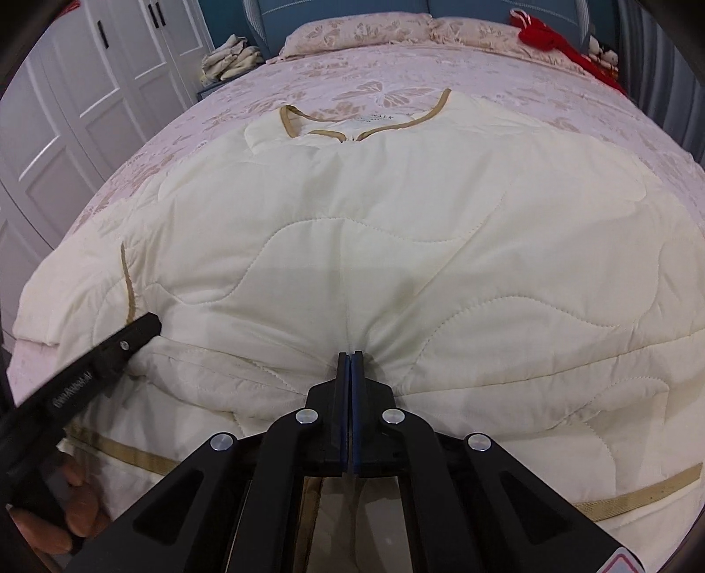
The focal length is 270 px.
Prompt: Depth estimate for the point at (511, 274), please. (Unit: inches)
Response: 3.9

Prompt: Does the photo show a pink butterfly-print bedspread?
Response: Yes

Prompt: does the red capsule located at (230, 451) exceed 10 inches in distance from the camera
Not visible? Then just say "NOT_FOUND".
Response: NOT_FOUND

